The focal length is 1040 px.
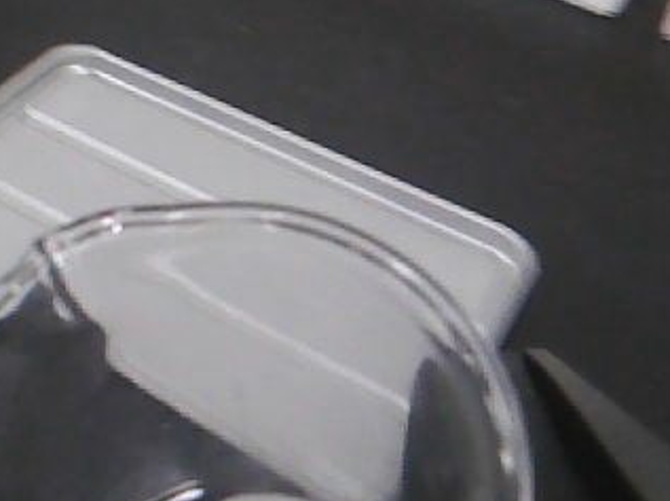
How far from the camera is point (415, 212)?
1.445ft

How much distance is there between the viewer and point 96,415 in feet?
0.375

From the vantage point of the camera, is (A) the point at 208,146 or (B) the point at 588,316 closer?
(B) the point at 588,316

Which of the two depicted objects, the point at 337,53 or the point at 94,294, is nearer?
the point at 94,294

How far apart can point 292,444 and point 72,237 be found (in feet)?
0.112

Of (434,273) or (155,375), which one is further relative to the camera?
(434,273)

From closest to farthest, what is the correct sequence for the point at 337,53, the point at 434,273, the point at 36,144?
1. the point at 434,273
2. the point at 36,144
3. the point at 337,53

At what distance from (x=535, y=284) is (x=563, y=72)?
0.490 ft

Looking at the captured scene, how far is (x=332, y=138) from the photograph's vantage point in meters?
0.475

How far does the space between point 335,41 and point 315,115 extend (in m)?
0.063

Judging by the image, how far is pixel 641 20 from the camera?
22.59 inches

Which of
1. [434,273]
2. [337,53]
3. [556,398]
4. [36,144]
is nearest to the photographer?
[556,398]

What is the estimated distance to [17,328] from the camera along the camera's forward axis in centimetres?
10.7

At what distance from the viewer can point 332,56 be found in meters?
0.520

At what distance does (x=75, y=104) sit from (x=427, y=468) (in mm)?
389

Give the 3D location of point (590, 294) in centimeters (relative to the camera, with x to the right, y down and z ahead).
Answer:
(9.9, 1.7, 42.9)

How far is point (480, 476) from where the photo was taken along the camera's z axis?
0.099 metres

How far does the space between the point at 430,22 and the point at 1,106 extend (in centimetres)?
23.0

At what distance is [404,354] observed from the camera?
0.370 ft

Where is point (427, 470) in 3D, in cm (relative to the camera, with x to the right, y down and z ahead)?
(0.9, 2.2, 10.8)

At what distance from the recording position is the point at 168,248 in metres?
0.114

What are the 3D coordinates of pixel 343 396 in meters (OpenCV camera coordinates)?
(0.001, 0.016, 0.118)
